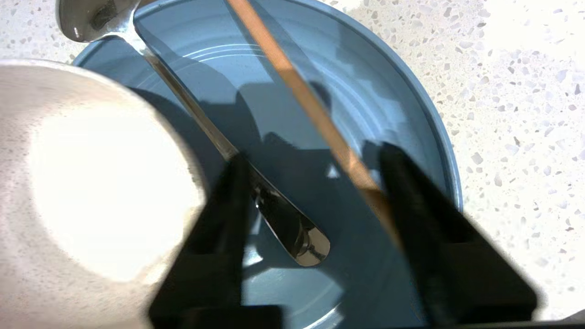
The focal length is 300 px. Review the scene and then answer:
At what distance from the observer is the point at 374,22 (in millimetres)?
151

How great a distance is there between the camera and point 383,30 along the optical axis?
14.9cm

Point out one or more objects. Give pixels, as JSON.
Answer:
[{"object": "light-blue plate", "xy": [393, 91]}, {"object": "cream bowl", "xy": [82, 182]}]
